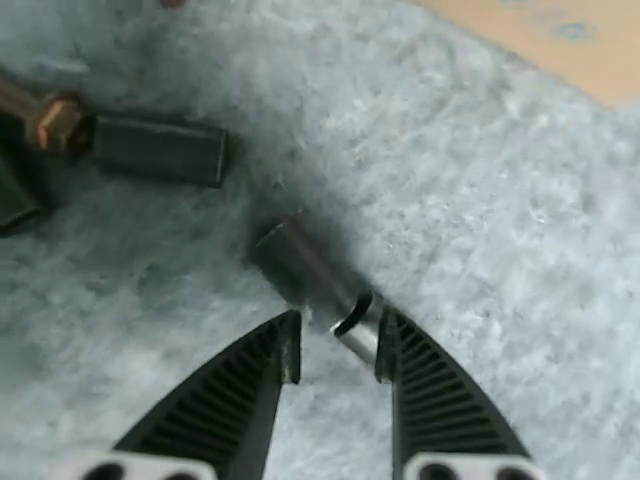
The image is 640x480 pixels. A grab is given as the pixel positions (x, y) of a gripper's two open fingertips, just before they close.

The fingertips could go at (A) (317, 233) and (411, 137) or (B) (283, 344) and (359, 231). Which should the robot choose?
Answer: B

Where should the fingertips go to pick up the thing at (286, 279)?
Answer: [[277, 339], [360, 237]]

